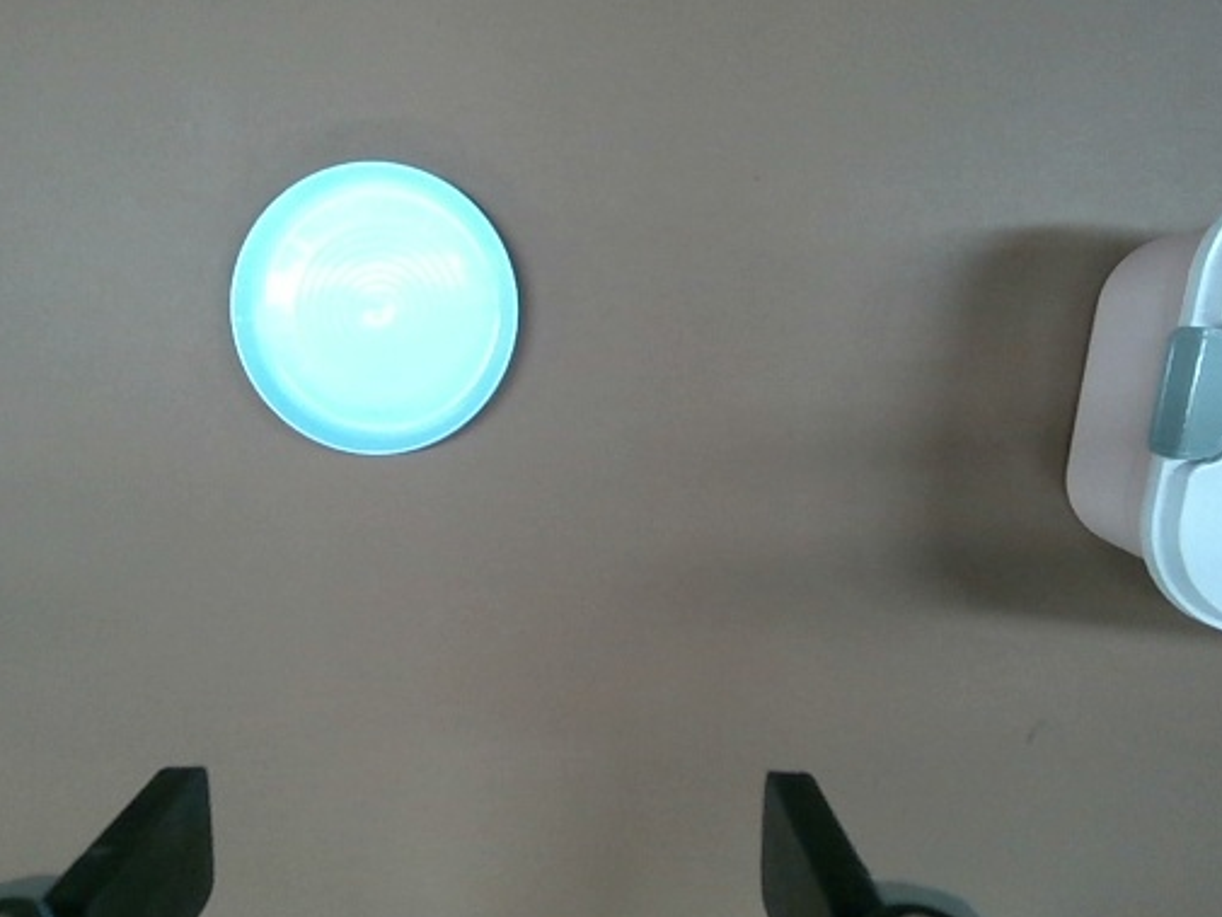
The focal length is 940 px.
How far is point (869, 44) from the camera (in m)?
0.585
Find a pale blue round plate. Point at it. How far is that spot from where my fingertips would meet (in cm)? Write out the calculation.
Where the fingertips would meet: at (486, 824), depth ≈ 16.4 cm
Pale blue round plate: at (373, 289), depth ≈ 60.6 cm
Ahead = object depth - fingertip depth = 60.6 - 16.4 = 44.2 cm
Right of the fingertips ≈ -10.0 cm
Down from the fingertips ≈ -17.9 cm
Distance = sqrt(ahead^2 + right^2 + down^2) = sqrt(44.2^2 + (-10.0)^2 + (-17.9)^2) = 48.7 cm
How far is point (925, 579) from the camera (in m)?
0.632
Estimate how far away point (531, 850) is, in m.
0.667
